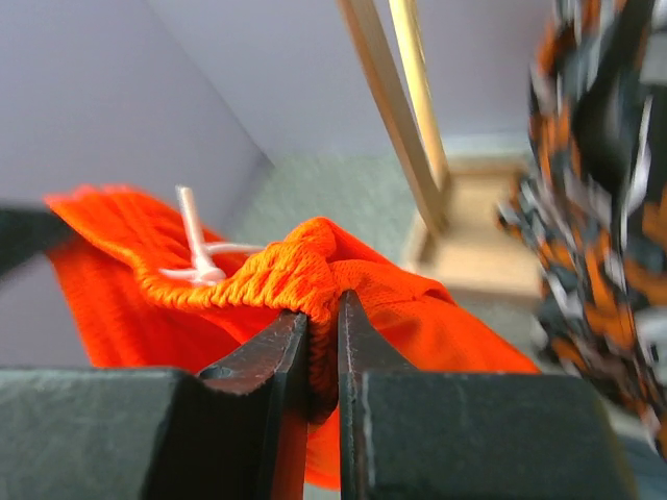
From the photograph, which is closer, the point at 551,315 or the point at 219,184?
the point at 551,315

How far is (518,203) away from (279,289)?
0.600 metres

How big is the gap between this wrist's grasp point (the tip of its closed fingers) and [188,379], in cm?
11.6

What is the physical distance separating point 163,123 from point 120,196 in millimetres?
600

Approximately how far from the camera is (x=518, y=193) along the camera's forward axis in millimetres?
645

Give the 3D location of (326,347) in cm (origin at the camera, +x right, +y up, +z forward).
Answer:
(-0.3, -2.2, 9.1)

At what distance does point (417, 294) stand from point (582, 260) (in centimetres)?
16.5

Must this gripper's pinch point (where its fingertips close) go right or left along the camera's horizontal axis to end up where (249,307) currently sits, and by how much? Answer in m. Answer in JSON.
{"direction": "left", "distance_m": 0.026}

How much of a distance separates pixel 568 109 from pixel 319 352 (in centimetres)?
20.2

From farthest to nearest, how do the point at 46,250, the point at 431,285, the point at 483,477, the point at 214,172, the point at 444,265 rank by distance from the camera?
the point at 214,172, the point at 444,265, the point at 46,250, the point at 431,285, the point at 483,477

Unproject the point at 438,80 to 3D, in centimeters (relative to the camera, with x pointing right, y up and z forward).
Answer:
(16.8, 29.1, 70.8)

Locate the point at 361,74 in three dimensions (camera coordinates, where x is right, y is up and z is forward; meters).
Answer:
(0.036, 0.317, 0.747)

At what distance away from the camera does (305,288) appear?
123mm

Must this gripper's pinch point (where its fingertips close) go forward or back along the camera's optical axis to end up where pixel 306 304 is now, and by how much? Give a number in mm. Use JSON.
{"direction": "back", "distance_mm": 32}

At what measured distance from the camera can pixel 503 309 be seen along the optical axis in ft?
1.913

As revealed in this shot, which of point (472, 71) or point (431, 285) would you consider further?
point (472, 71)

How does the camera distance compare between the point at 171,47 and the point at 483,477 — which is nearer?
the point at 483,477

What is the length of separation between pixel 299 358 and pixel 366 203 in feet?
2.473

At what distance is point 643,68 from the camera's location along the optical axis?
182 millimetres

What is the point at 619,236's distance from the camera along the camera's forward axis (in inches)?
8.68

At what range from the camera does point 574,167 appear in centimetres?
23.0

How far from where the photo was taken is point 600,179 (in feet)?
0.714

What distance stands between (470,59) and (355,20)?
0.337 meters

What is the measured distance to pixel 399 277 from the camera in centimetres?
18.7

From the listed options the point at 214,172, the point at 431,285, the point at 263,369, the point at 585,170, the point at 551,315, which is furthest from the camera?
the point at 214,172

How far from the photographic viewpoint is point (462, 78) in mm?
690

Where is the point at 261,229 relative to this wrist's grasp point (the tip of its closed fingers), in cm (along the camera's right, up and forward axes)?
(-17.5, 5.9, 77.0)
